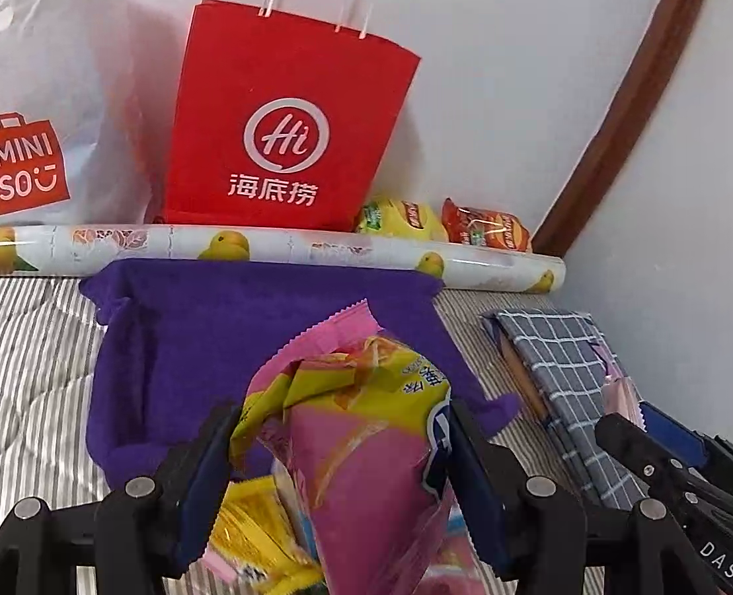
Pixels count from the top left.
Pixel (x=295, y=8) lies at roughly 37.3 centimetres from the camera.
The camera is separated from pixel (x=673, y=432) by 17.2 centimetres.
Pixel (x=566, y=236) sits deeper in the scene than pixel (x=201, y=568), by 54.4 centimetres.
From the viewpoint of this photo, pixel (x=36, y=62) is 20.1 centimetres away.
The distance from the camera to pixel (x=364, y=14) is 40.3 centimetres.
